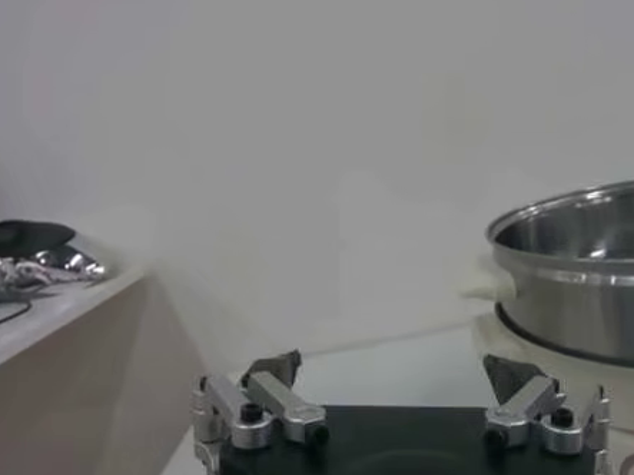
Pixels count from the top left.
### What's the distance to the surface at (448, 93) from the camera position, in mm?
Approximately 672 millimeters.

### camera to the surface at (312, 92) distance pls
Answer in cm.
Depth: 69.7 centimeters.

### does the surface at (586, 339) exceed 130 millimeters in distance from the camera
yep

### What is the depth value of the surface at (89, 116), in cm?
Roughly 74.9 centimeters from the viewpoint.

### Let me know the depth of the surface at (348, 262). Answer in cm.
The camera is 74.9 centimeters from the surface at (348, 262).

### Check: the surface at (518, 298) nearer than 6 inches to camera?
nope

